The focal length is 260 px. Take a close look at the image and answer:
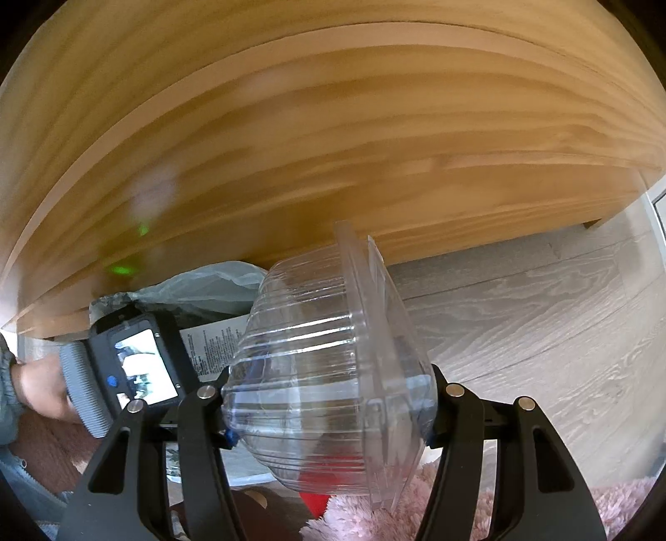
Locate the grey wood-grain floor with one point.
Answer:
(541, 312)

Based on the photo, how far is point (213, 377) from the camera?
0.601 ft

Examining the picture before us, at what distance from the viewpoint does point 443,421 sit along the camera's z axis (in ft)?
0.223

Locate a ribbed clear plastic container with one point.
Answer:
[329,375]

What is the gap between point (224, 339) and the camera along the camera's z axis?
0.190 m

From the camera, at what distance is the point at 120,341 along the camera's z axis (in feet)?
0.477

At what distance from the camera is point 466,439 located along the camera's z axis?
53mm

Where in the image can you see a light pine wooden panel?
(333, 125)
